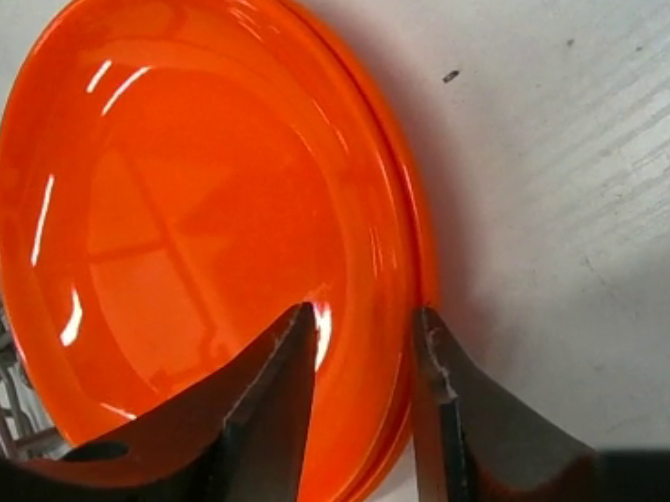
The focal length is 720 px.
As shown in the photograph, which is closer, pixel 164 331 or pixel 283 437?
pixel 283 437

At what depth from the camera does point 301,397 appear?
127 mm

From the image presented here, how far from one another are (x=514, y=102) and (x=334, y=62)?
0.042 metres

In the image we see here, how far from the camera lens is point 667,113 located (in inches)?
5.21

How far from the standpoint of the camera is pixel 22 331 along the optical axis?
0.240 metres

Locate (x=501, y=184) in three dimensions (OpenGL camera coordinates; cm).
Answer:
(3.7, 1.5, -15.6)

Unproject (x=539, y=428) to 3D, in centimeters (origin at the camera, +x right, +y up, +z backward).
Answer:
(2.4, -2.1, -8.3)

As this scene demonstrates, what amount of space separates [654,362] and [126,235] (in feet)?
0.517

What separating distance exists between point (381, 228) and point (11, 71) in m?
0.174

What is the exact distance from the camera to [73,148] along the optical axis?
22.9 centimetres

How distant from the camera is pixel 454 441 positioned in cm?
7.9

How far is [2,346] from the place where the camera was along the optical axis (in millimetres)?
289

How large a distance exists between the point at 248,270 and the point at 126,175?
0.053m

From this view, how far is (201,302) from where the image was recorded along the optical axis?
213mm

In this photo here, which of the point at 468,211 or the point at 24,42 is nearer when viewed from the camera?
the point at 468,211

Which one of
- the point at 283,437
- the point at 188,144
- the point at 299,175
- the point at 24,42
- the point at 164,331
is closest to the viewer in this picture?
the point at 283,437

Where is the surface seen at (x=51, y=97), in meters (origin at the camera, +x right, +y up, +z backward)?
(-0.085, 0.047, -0.222)

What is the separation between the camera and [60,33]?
0.207 meters

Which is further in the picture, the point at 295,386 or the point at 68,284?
the point at 68,284

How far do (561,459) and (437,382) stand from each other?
0.030 meters

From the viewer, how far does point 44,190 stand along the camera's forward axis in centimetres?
23.5

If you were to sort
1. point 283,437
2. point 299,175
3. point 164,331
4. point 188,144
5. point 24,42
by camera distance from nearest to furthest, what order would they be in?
point 283,437 → point 299,175 → point 188,144 → point 164,331 → point 24,42

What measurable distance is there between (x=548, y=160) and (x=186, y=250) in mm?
111
